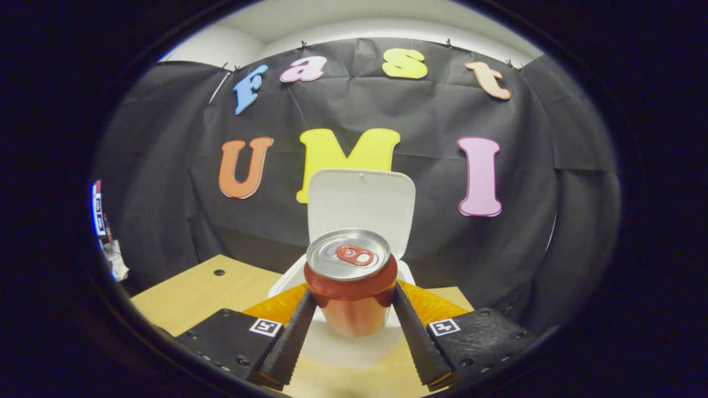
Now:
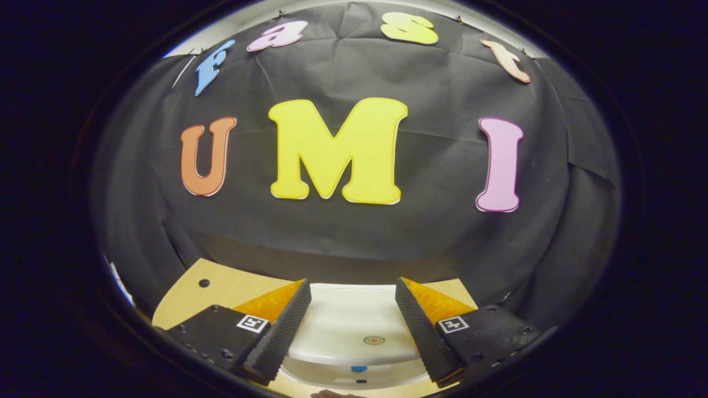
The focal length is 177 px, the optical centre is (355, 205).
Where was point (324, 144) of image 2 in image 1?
[340, 163]
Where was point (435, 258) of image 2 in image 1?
[429, 260]
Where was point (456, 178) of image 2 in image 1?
[441, 188]
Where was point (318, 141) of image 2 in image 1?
[336, 161]
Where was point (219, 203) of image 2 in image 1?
[250, 205]
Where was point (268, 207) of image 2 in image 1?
[292, 209]
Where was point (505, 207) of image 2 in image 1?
[488, 211]
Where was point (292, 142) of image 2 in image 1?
[317, 161]
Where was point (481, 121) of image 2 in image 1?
[460, 142]
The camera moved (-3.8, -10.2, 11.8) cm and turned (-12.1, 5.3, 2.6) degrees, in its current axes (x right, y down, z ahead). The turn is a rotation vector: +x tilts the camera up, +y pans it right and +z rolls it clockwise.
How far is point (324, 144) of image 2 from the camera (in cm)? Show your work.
Same point in image 1: (340, 163)
Lens distortion: too large to triangulate
Estimated depth ≈ 39.4 cm
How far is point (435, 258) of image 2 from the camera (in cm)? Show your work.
Same point in image 1: (429, 260)
Lens distortion: too large to triangulate
Estimated depth ≈ 47.9 cm
